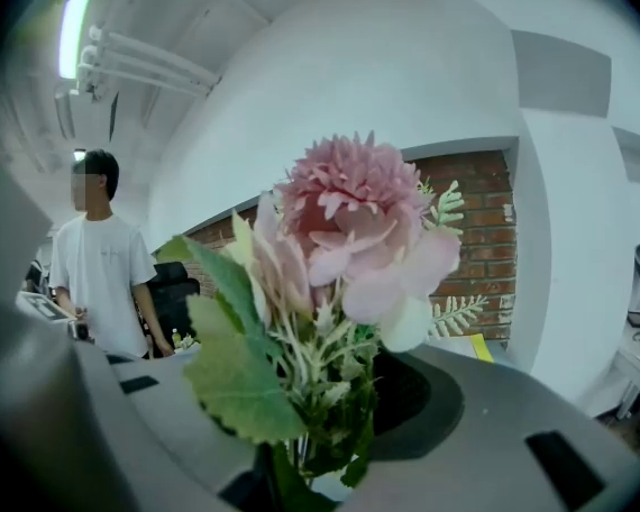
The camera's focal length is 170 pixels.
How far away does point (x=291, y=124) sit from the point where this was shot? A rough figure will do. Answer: ~0.62 m
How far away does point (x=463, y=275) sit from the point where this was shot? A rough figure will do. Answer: ~0.47 m
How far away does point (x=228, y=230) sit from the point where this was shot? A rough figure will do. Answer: ~1.16 m
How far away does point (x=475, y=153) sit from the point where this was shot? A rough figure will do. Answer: ~0.39 m
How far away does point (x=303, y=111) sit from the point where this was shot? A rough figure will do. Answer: ~0.58 m
